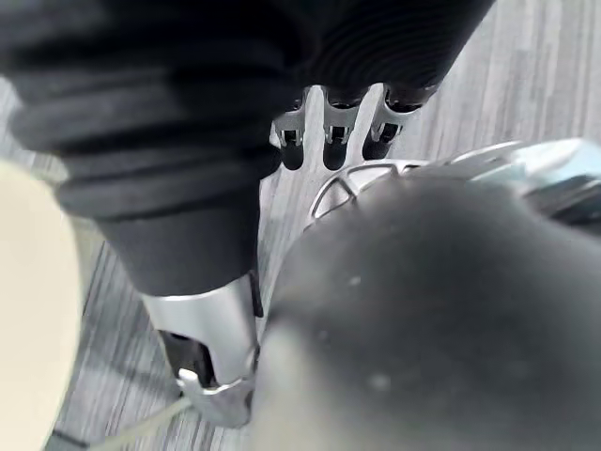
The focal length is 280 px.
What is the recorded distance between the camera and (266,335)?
0.089 meters

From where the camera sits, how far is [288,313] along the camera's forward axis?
0.086 metres

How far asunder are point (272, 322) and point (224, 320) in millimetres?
25

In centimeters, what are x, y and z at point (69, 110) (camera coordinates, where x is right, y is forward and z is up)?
(-3.7, 4.6, 2.1)

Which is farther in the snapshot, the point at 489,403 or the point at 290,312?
the point at 290,312

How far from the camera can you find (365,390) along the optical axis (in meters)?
0.067

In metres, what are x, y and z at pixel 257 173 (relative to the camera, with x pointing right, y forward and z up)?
(-0.008, 0.060, 0.013)

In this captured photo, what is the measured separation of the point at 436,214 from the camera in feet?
0.240

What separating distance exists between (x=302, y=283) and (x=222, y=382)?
0.121 feet

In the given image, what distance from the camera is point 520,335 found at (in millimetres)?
69

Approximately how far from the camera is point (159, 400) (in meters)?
0.673

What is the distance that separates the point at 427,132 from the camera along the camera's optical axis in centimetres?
63.1

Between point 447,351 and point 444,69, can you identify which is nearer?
point 447,351

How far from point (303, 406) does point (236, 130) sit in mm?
65

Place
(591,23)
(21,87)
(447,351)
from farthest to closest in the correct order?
1. (591,23)
2. (447,351)
3. (21,87)

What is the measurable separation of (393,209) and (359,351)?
0.126 feet

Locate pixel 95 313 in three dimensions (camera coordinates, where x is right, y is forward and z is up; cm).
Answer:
(-52.3, 74.1, -20.4)

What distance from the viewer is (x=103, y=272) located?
752 millimetres

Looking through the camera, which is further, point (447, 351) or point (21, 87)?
point (447, 351)

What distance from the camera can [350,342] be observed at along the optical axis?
0.075 meters

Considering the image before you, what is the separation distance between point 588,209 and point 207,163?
10.1 cm

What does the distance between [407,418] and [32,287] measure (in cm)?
34.3

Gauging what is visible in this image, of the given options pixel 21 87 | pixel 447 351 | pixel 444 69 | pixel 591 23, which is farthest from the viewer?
pixel 591 23
